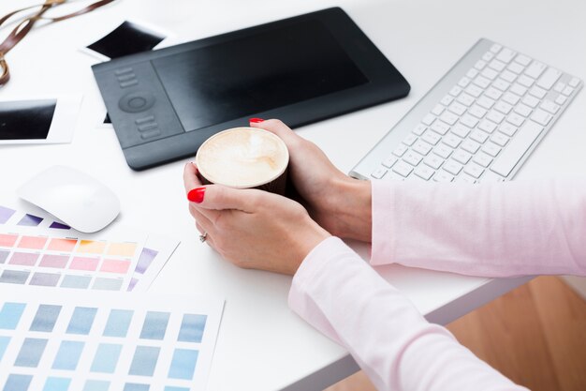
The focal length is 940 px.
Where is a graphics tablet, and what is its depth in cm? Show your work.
Pixel: (241, 83)
Opposite edges: (109, 112), (382, 55)
Size in pixels = √((382 - 109)² + (112 - 55)²) = 279 px
Real size ≈ 34.0 cm
Distance from the camera = focal length × real size / size in pixels = 940 × 34.0 / 279 = 114.6 cm
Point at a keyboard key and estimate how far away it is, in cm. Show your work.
Pixel: (517, 148)
Opposite edges: (497, 172), (537, 124)
Size in pixels = √((537 - 497)² + (172 - 124)²) = 62 px
Real size ≈ 7.1 cm
Distance from the camera = focal length × real size / size in pixels = 940 × 7.1 / 62 = 107.6 cm
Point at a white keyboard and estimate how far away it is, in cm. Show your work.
Pixel: (474, 120)
Opposite edges: (359, 178), (565, 73)
Size in pixels = √((565 - 359)² + (178 - 73)²) = 231 px
Real size ≈ 26.7 cm
Distance from the camera = focal length × real size / size in pixels = 940 × 26.7 / 231 = 108.6 cm
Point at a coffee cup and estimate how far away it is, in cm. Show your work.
Pixel: (244, 159)
Opposite edges: (196, 155), (287, 164)
Size in pixels = √((287 - 196)² + (164 - 155)²) = 91 px
Real size ≈ 9.4 cm
Distance from the camera = focal length × real size / size in pixels = 940 × 9.4 / 91 = 97.1 cm
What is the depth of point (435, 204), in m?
0.973
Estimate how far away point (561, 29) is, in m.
1.234
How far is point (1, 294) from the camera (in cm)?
93.7
